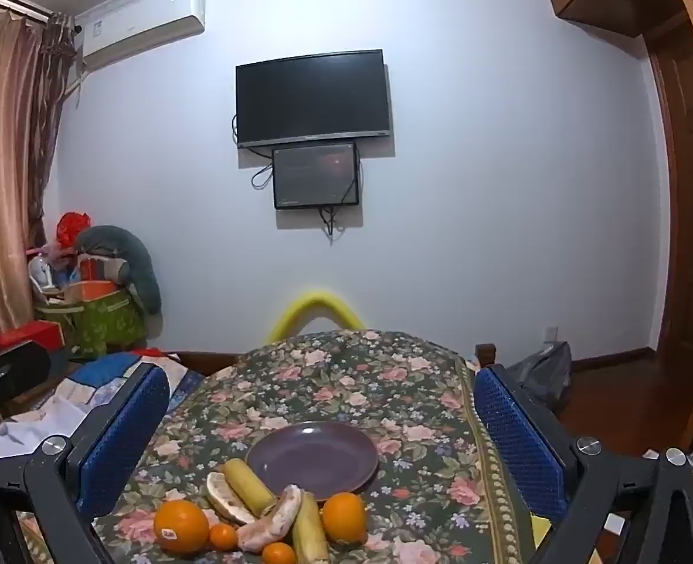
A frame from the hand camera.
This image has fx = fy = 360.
Is pixel (x=403, y=371) at a shallower depth than pixel (x=311, y=186)? True or false? true
What is the direct line distance between pixel (x=311, y=186) and pixel (x=148, y=130) in feet? A rough figure will do. approximately 3ft
Compared with pixel (x=444, y=384), is pixel (x=311, y=140) closer to the camera? True or false? false
How far does the camera sit from pixel (x=487, y=310) in feet? A rough figure will do. approximately 6ft
please estimate depth for pixel (x=148, y=130)
(in feet) A rough figure will do. approximately 5ft
Looking at this photo, what's the depth of pixel (x=357, y=100) in feet? A rough figure will do. approximately 5ft
Straight-line distance, pixel (x=403, y=371) to pixel (x=487, y=310) in feet? A rough figure will do. approximately 4ft
